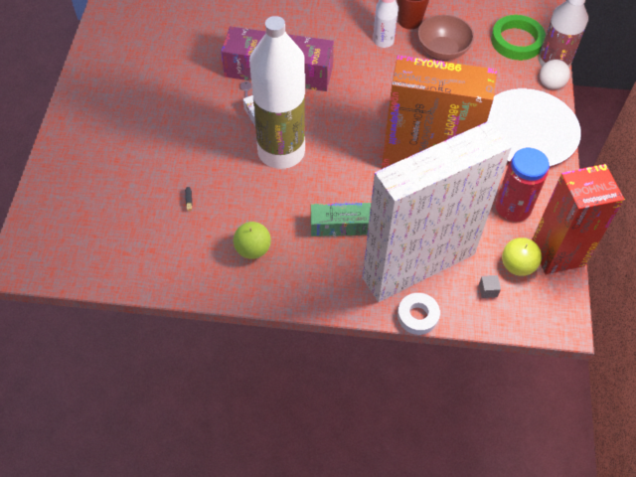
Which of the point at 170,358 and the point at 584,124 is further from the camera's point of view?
the point at 584,124

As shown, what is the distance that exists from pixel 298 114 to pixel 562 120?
1.706 feet

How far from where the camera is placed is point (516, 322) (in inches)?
51.12

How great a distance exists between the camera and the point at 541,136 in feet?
4.917

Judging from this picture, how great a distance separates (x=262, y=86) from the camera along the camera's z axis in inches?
50.53

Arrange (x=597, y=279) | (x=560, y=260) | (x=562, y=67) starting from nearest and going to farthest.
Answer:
1. (x=560, y=260)
2. (x=562, y=67)
3. (x=597, y=279)

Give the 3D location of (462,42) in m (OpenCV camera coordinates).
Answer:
(0.293, -0.398, 1.618)

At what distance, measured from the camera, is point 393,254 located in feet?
3.924

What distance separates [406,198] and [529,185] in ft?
1.056

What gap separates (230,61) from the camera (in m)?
1.534

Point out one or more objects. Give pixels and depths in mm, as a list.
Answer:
- box [576,218]: 1199 mm

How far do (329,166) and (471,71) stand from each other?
1.045 feet

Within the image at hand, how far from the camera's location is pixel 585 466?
2099mm

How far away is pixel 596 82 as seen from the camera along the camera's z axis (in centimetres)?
278.3

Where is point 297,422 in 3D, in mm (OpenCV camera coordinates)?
(-55, 498, 2155)

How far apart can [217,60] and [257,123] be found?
28.8 cm

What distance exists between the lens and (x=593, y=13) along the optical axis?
252.9cm

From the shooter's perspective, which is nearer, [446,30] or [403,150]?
[403,150]
